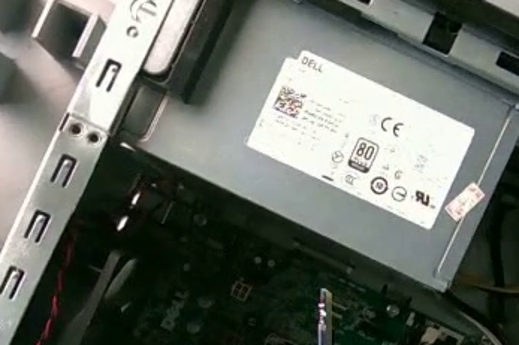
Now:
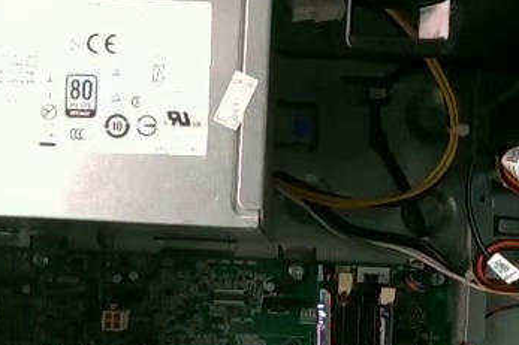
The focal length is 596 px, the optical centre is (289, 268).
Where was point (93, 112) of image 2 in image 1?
[367, 170]
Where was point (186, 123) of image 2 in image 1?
[425, 203]
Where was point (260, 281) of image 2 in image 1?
[362, 306]
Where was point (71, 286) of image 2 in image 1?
[215, 249]
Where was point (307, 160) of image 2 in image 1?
hidden
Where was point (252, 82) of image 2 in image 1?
[480, 194]
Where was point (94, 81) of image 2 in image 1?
[376, 149]
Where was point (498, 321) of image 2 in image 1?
out of view
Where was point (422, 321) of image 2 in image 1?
out of view
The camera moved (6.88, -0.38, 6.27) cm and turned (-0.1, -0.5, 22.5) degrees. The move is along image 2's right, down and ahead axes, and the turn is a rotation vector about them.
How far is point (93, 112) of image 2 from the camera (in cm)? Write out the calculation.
In image 1: (367, 170)
Lens distortion: small
Without the rotation = (367, 170) rotated by (0.1, 0.5, -22.5) degrees = (328, 145)
Disparity in x = 328 − 93 = 235 px
Pixels from centre = 328 − 289 = 39 px
Depth = (focal length × move right − pixels from centre × move ahead) / disparity = (596 × 6.88 − 39 × 6.27) / 235 = (4100.48 − 244.53) / 235 = 3855.95 / 235 = 16.4 cm
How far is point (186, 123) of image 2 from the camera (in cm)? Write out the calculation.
In image 1: (425, 203)
Lens distortion: small
Without the rotation = (425, 203) rotated by (0.1, 0.5, -22.5) degrees = (395, 154)
Disparity in x = 395 − 186 = 209 px
Pixels from centre = 395 − 289 = 106 px
Depth = (focal length × move right − pixels from centre × move ahead) / disparity = (596 × 6.88 − 106 × 6.27) / 209 = (4100.48 − 664.62) / 209 = 3435.86 / 209 = 16.4 cm
